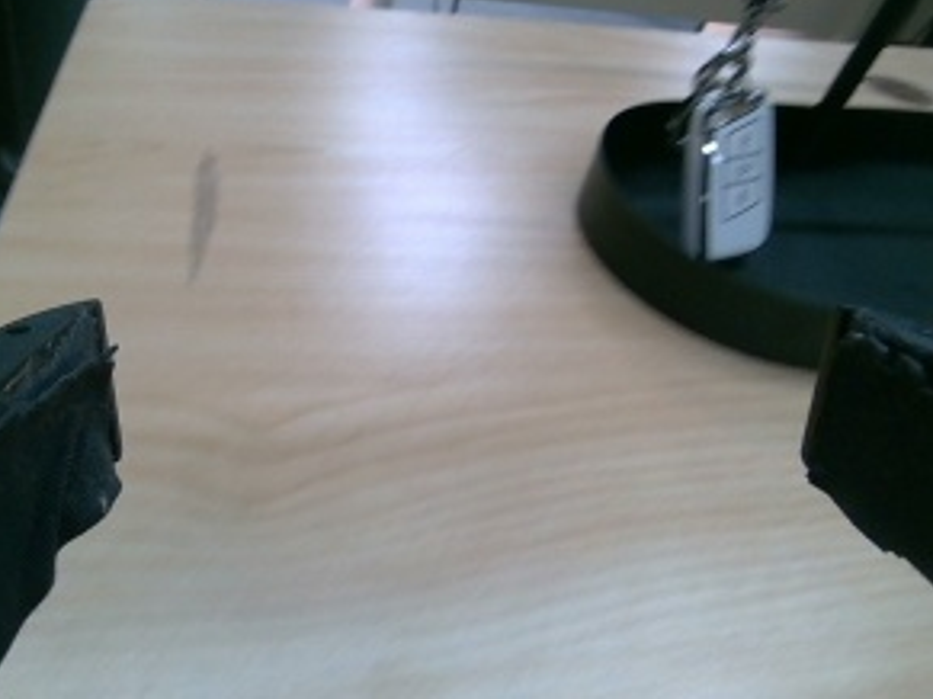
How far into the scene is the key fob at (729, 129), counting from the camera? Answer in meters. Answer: approximately 0.276 m
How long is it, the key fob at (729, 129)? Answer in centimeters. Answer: approximately 6.8 cm
